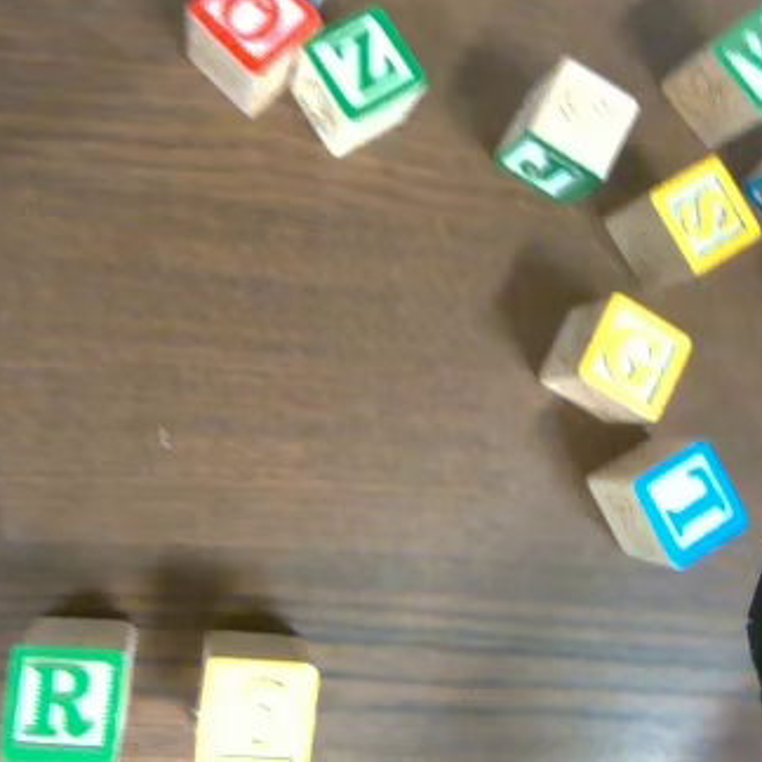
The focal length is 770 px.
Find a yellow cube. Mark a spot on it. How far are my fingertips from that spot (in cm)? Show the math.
Where the fingertips would meet: pixel (320, 610), depth: about 9.5 cm
Yellow cube: pixel (257, 709), depth: about 21.0 cm
Ahead = object depth - fingertip depth = 21.0 - 9.5 = 11.5 cm
Right of the fingertips: about -1.8 cm
Down from the fingertips: about 6.8 cm
Total distance = sqrt(ahead^2 + right^2 + down^2) = sqrt(11.5^2 + (-1.8)^2 + 6.8^2) = 13.5 cm
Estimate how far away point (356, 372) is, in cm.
25.7
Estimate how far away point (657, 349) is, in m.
0.241
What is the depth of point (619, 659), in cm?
25.9
